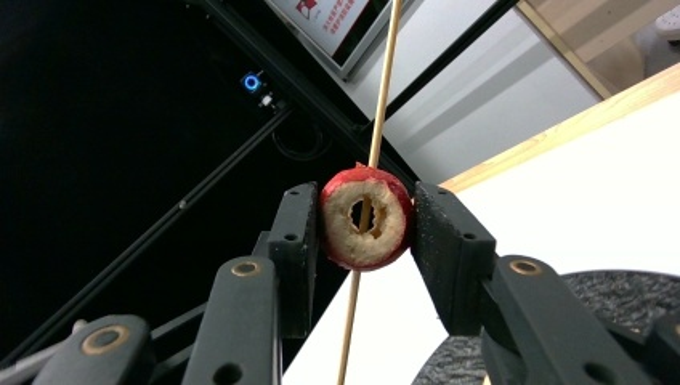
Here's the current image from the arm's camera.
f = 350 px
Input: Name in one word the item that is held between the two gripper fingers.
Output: Fruit
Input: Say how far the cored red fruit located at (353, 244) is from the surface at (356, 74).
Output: about 1.74 m
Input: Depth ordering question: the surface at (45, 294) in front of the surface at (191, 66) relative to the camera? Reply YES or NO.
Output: YES
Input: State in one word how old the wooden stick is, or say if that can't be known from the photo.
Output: Unknown
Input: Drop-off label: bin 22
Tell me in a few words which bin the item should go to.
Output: Bin 22
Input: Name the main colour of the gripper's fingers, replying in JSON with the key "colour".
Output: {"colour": "black"}
